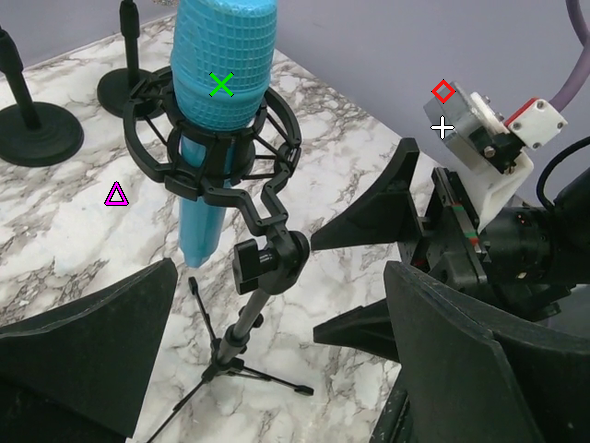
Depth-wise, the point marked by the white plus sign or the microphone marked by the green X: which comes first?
The microphone marked by the green X.
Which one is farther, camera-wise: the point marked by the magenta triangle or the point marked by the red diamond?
The point marked by the magenta triangle.
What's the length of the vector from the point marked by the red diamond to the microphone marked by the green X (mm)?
129 mm.
